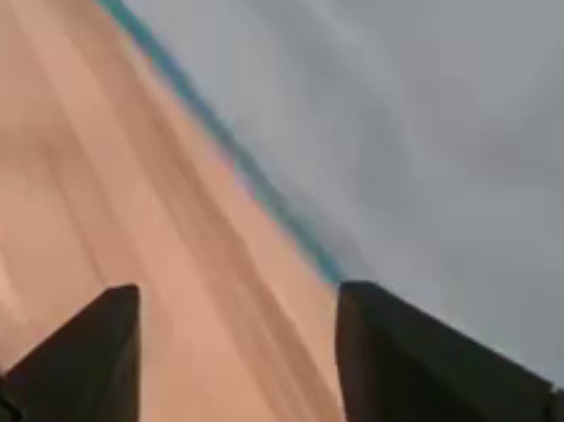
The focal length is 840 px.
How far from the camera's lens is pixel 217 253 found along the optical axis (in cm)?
25.7

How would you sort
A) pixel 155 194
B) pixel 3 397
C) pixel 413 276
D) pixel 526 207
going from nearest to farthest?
pixel 3 397, pixel 526 207, pixel 413 276, pixel 155 194

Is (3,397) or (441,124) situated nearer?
(3,397)

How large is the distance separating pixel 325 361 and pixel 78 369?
0.154 metres

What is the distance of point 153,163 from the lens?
0.279 meters

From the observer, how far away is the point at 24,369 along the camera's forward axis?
7.6cm

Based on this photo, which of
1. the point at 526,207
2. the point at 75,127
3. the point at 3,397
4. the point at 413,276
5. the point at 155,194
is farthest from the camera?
the point at 75,127

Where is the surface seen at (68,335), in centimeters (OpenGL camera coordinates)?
(-2.3, -1.3, -8.6)

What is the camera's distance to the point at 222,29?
24.8 centimetres

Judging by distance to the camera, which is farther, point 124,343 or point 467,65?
point 467,65

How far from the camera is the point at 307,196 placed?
226 millimetres

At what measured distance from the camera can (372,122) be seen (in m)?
0.208

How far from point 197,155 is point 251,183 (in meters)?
0.028

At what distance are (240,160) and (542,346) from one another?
0.334 feet

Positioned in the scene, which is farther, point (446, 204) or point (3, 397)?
point (446, 204)

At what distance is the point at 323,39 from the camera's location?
0.219 metres

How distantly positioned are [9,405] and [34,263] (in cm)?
29.5

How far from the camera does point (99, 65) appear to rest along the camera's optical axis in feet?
0.995

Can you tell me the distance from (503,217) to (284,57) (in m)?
0.077

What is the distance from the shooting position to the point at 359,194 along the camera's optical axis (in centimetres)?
21.3

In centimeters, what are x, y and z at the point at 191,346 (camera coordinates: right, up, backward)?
(-3.0, -4.3, -26.9)

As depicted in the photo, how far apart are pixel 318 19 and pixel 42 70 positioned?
16.1cm

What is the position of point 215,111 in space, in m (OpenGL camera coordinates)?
(-0.021, 0.030, -0.254)
